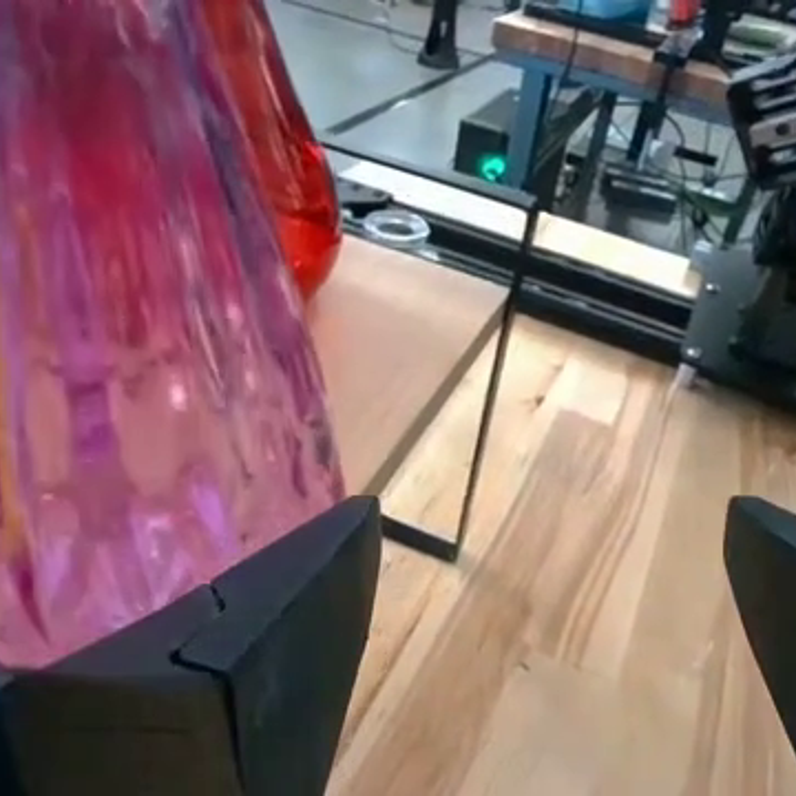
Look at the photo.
Counting only the direction the gripper points, the red vase at pixel [284, 162] is ahead of the jaw tips by four inches.
For the TCP to aim directly at the red vase at pixel [284, 162], the required in-plane correction is three inches to the left and two inches up.
